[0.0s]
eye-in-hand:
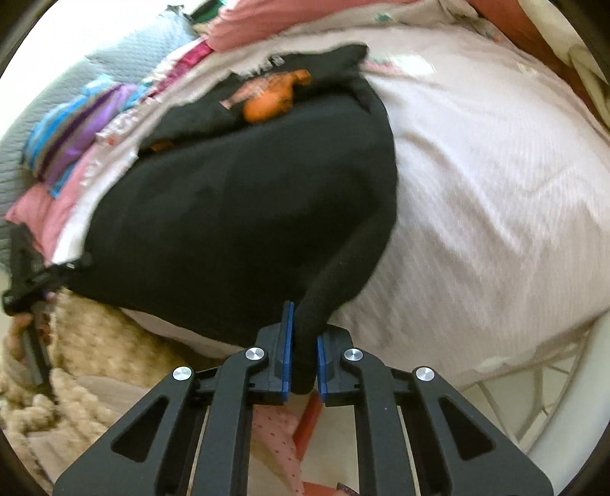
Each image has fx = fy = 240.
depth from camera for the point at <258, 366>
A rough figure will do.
7 centimeters
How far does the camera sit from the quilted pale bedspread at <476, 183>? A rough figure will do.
11 centimeters
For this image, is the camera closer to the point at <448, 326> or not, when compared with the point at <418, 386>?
nope
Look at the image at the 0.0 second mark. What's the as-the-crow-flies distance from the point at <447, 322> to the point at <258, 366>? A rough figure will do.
10 centimeters
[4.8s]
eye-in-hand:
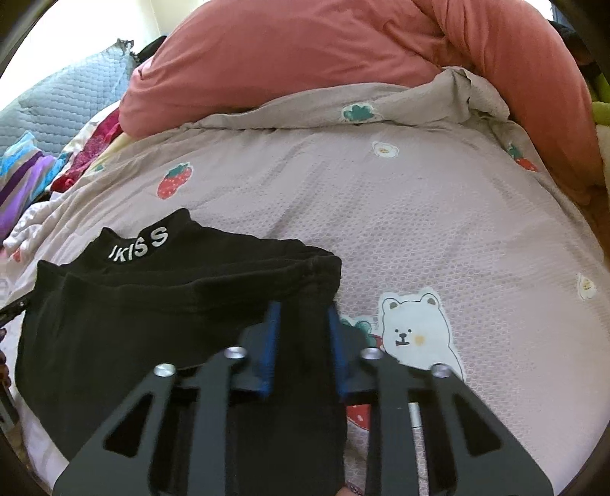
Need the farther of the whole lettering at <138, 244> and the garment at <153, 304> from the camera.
the whole lettering
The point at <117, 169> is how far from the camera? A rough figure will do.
31 centimeters
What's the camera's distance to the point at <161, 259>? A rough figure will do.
18 centimeters
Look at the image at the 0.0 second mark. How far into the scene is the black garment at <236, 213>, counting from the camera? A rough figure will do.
16 centimeters
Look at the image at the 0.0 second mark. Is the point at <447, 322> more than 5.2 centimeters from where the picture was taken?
yep
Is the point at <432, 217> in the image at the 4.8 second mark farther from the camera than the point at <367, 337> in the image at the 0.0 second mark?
yep
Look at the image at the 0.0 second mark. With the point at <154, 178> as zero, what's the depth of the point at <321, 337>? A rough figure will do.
-15 centimeters
